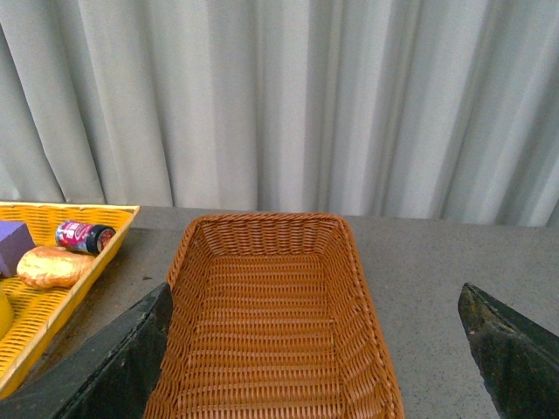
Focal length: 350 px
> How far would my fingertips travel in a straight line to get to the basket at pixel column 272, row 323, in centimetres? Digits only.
35.1
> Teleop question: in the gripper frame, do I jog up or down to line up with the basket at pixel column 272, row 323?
down
